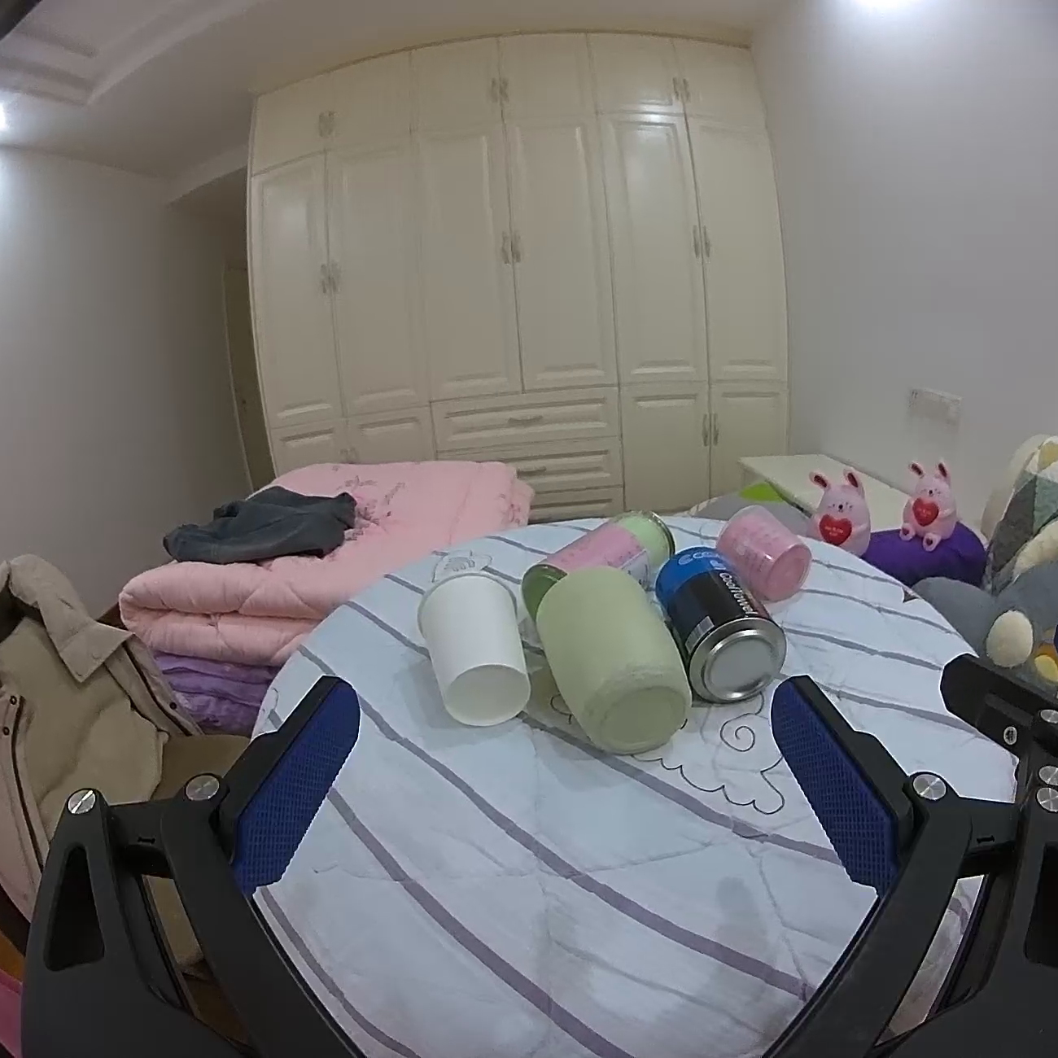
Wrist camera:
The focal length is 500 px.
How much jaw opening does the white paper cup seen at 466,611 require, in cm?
I'd say 5.7 cm.

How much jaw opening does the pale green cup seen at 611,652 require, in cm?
I'd say 7.0 cm.

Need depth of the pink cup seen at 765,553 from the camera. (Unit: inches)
Approximately 15.4 in.

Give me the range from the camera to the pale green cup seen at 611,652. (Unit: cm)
26.1 cm, roughly.

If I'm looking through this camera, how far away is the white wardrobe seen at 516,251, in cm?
Depth: 179.5 cm.

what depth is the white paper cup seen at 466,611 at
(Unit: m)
Looks like 0.312 m.

